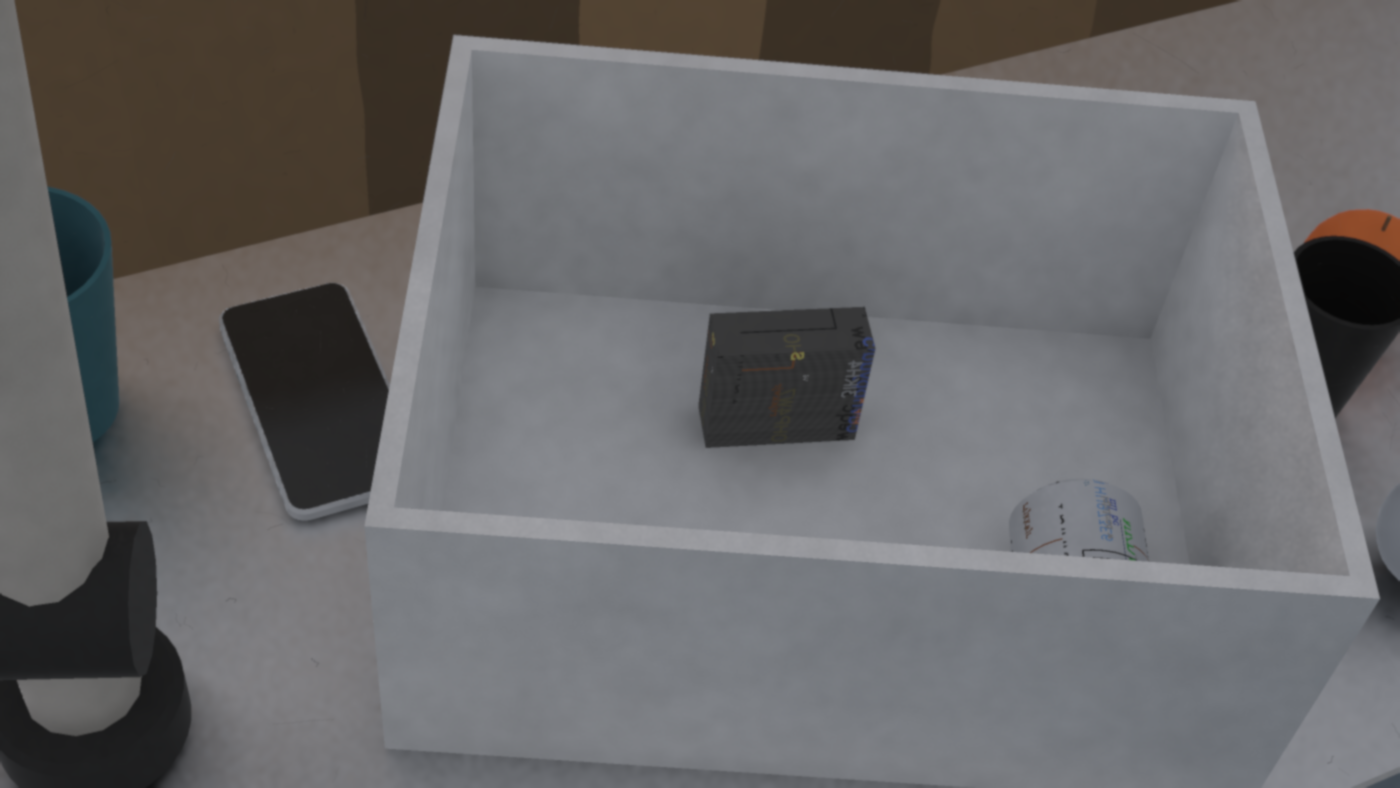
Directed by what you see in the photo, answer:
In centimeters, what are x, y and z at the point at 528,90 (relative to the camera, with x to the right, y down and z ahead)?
(-8.5, -15.1, 93.2)

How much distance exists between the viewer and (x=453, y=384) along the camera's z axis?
950 mm

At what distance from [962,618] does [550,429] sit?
29.5 centimetres

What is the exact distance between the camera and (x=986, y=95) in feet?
3.038

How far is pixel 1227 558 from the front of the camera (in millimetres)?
897

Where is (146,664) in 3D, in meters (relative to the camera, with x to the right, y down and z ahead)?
(-0.231, 0.113, 0.781)

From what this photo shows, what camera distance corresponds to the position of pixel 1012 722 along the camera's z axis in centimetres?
82.0

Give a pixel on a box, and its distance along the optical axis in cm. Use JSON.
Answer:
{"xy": [785, 376], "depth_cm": 94.2}

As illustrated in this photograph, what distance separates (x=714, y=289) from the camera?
1036 mm

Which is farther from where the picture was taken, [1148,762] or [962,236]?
[962,236]

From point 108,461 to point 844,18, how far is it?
836 millimetres

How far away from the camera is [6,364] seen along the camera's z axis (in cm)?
66.7

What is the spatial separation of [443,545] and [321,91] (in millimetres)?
744

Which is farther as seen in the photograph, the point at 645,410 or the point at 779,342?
the point at 645,410

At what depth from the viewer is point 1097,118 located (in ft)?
3.067

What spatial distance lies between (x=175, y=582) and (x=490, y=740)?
0.180 m

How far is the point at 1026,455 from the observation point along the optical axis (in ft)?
3.257
